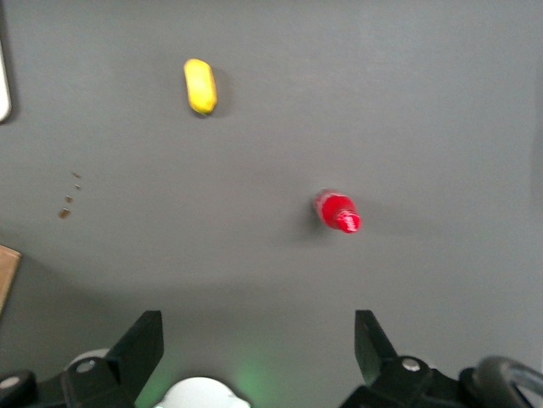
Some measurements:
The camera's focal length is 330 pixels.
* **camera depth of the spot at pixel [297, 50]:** 54.9 centimetres
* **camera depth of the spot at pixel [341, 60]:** 55.2 centimetres
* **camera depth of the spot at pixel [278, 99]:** 55.9 centimetres
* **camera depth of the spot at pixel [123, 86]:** 55.1 centimetres
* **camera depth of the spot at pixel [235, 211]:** 58.4 centimetres
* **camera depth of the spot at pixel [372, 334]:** 11.7 centimetres
